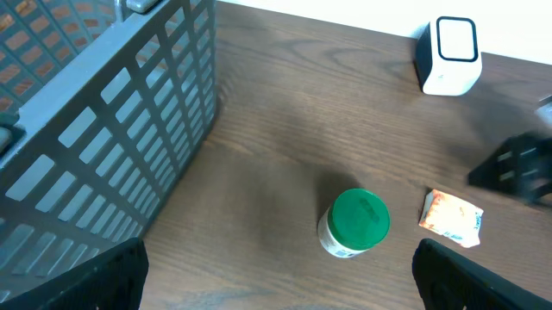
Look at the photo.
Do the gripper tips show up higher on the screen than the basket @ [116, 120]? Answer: No.
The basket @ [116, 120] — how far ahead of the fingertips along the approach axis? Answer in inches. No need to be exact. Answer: Still 4 inches.
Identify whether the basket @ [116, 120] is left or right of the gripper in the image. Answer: Left, judging by the image.
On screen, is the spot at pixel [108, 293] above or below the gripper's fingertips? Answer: The spot at pixel [108, 293] appears below the gripper's fingertips in the shot.
